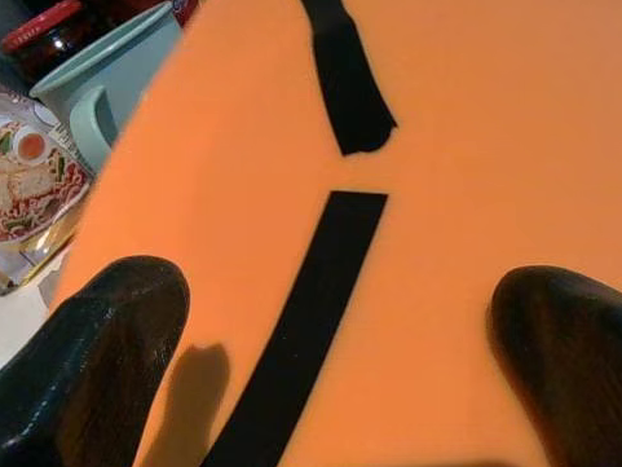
**How much distance separates the camera from the spot at pixel (35, 395)? Report lengths in centimeters. Round it. Answer in JSON.**
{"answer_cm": 6}

**Is the spot at pixel (424, 62) more than 20 cm from where the picture was taken? Answer in JSON.**
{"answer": false}

**What depth does the camera see the spot at pixel (283, 402) at? Report lengths in centimeters. Round it. Answer in JSON.**
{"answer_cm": 11}

**between the spot at pixel (541, 247) and the spot at pixel (53, 148) which is further from camera
Answer in JSON.**
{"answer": "spot at pixel (53, 148)"}

**distance from camera to the spot at pixel (366, 280)? Report lengths in centimeters. Round it. Answer in JSON.**
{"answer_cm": 12}

**Is distance camera to the spot at pixel (160, 430) smaller than 20 cm? Answer in JSON.**
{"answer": true}

